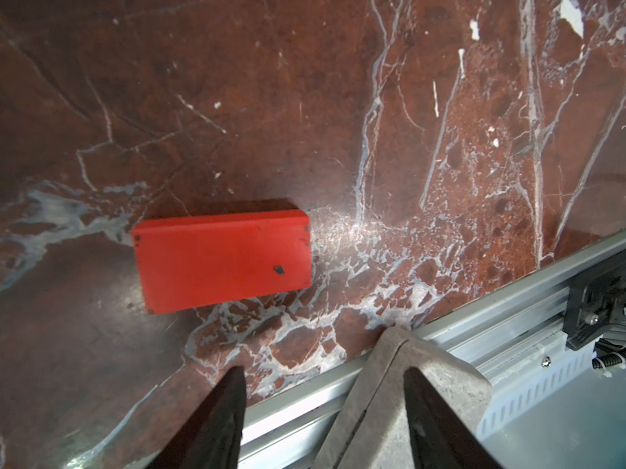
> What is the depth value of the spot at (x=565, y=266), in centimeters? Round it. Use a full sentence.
The spot at (x=565, y=266) lies at roughly 20 cm from the camera.
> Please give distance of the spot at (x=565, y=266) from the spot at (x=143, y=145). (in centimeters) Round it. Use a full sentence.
Measured in 3D, the distance from the spot at (x=565, y=266) to the spot at (x=143, y=145) is 29 cm.
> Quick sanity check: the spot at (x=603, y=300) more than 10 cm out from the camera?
Yes.
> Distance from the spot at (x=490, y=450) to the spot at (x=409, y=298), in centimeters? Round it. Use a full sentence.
A straight line from the spot at (x=409, y=298) to the spot at (x=490, y=450) would be 20 cm long.
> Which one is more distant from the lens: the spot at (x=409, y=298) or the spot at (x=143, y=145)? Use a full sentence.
As for the spot at (x=409, y=298) and the spot at (x=143, y=145), the farther away is the spot at (x=409, y=298).
